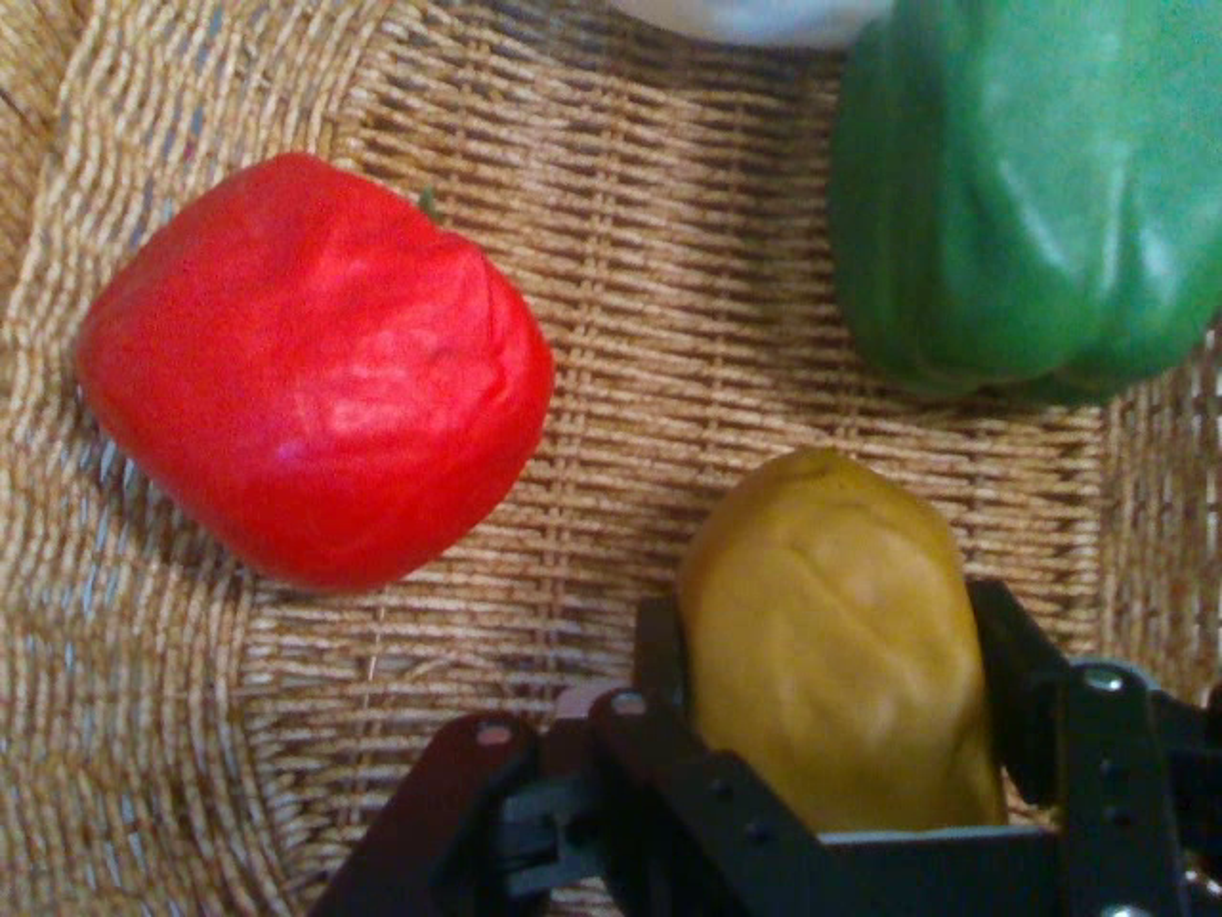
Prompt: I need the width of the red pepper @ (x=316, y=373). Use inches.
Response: roughly 2.9in

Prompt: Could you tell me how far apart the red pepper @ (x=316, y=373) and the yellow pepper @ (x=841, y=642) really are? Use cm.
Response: approx 9.0cm

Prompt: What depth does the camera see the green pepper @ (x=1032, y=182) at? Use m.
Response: That's 0.197m.

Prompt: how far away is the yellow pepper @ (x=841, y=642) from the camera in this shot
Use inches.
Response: It's roughly 6.2in from the lens.

